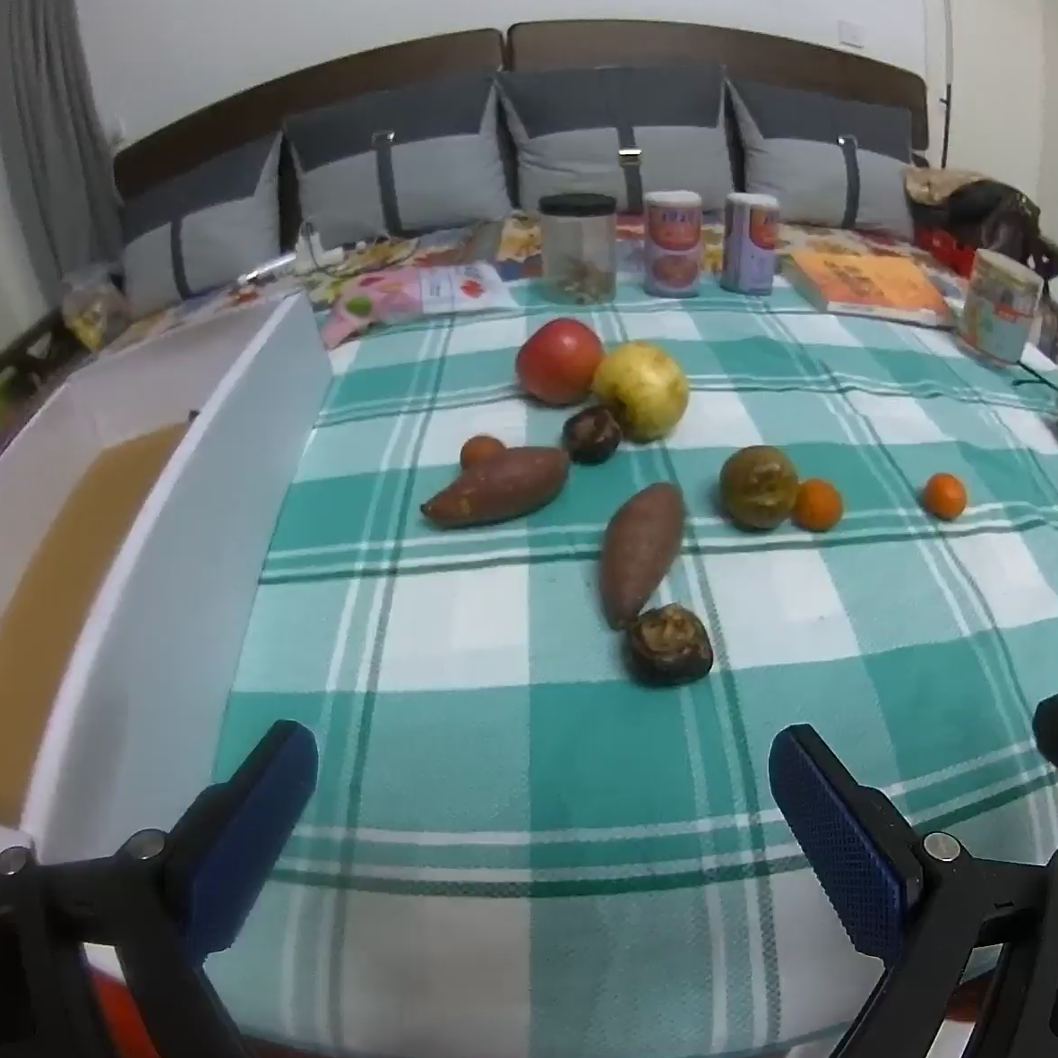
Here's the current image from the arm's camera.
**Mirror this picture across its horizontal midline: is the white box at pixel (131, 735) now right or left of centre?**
Left

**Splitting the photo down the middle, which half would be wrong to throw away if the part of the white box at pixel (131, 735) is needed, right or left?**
Left

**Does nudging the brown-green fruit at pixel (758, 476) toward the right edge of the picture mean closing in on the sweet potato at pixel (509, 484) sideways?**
No

